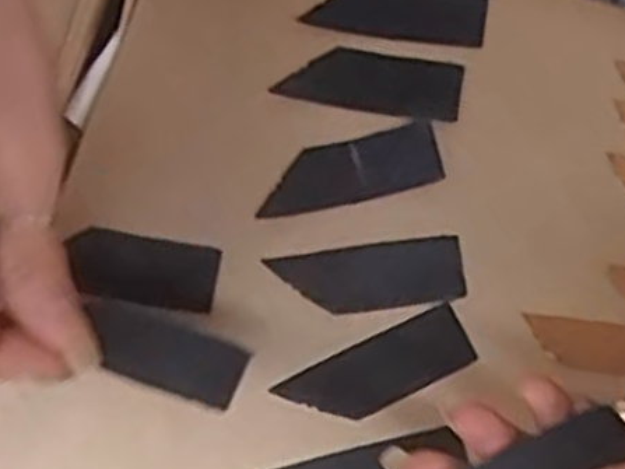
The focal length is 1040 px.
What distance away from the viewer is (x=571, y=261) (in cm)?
35.2

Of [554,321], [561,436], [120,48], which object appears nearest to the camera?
[561,436]

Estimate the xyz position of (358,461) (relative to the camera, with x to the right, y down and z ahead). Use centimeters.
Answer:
(1.5, 7.4, 33.7)

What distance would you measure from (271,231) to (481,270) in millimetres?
73

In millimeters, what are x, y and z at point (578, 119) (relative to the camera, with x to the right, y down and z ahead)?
(94, -40, 362)

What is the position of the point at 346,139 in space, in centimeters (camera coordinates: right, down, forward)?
(1.2, -3.3, 36.6)

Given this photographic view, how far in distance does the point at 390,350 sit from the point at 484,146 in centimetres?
7.8

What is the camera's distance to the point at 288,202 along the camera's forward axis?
1.180 feet

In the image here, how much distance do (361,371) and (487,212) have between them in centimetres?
7.0

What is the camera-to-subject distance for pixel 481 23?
1.222 ft

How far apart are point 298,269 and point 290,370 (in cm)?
3.4

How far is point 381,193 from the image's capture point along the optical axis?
0.36m

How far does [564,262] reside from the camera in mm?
352

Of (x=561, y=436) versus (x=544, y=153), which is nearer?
(x=561, y=436)

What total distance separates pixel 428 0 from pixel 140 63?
106 millimetres

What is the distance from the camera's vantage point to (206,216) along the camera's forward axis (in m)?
0.36

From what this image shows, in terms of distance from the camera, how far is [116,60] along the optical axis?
380 mm

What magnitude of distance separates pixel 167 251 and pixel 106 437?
0.211ft

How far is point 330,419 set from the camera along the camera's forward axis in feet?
1.12

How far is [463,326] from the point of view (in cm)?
34.8

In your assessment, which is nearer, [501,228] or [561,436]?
[561,436]

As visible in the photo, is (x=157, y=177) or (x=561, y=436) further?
(x=157, y=177)

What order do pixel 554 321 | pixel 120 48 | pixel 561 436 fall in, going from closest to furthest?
pixel 561 436, pixel 554 321, pixel 120 48
